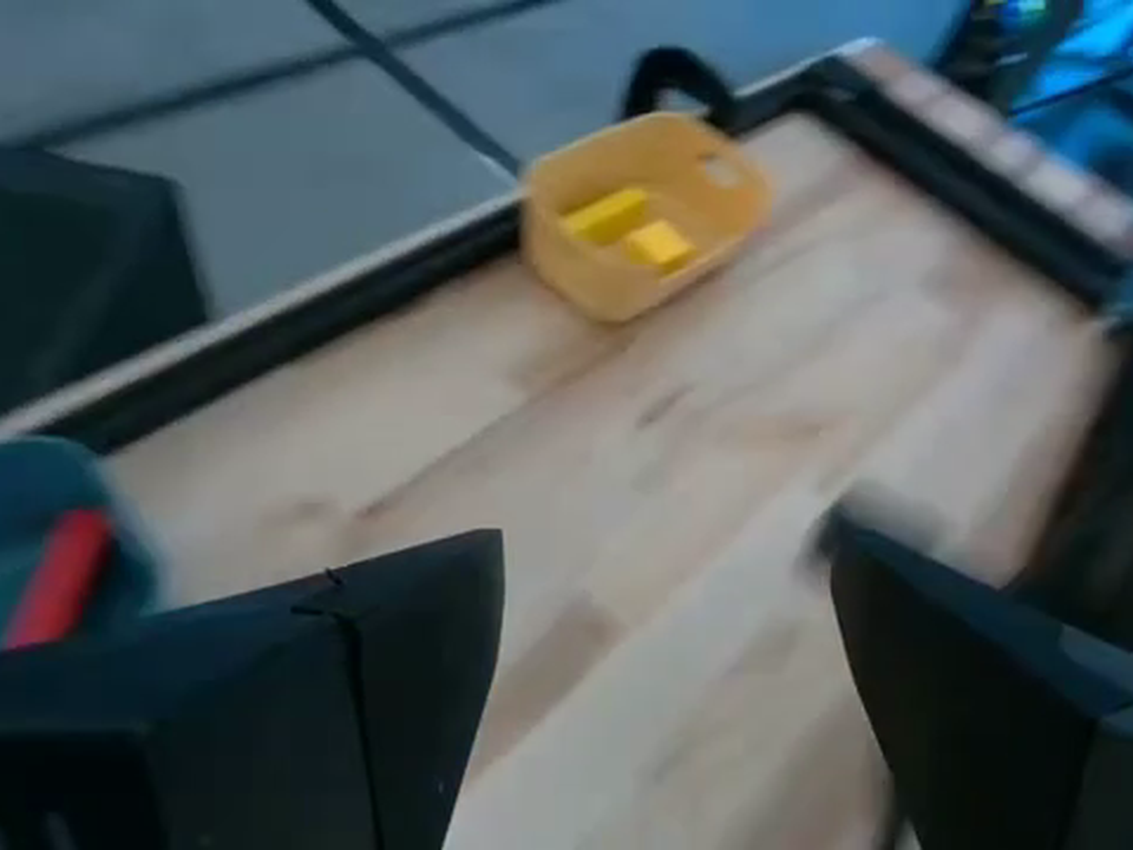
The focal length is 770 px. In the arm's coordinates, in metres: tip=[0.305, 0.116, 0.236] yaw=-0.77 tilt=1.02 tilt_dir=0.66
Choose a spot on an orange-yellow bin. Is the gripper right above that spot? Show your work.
Orange-yellow bin: at (640, 218)
Spot straight below the gripper: below the image
Offset right in the image ≈ 0.062 m
Offset up in the image ≈ 0.370 m
Image right, in the arm's axes = (cos(yaw), sin(yaw)) = (cos(-0.77), sin(-0.77)) = (0.718, -0.696)
Image up, in the arm's axes = (-sin(yaw), cos(yaw)) = (0.696, 0.718)
Move = offset right × image right + offset up × image up = 0.062 × (0.718, -0.696) + 0.370 × (0.696, 0.718) = (0.302, 0.223) m
Goal = tip + move = (0.305, 0.116) + (0.302, 0.223) = (0.607, 0.339) m
Distance to move = √(0.302² + 0.223²) = 0.375 m
Lined up (within 0.02 m)? 0.375 ≥ 0.02, so no
